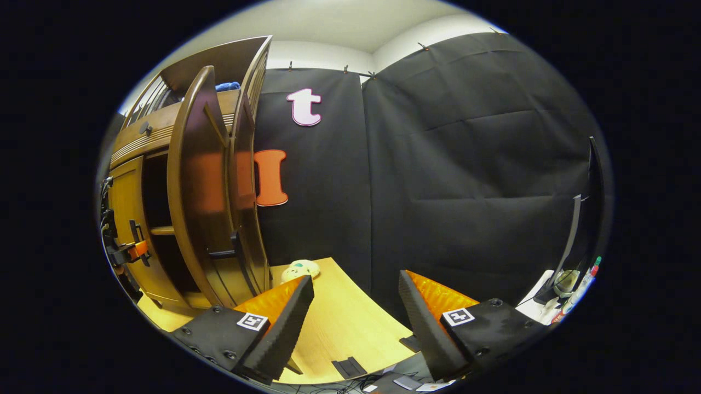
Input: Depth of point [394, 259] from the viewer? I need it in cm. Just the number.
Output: 82.7
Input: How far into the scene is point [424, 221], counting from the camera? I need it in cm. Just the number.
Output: 69.4
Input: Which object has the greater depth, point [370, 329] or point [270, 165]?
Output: point [270, 165]
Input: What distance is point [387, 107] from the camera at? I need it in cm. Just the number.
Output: 85.2
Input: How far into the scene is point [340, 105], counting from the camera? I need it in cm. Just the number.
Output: 85.6
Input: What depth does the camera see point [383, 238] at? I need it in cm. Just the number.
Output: 88.2
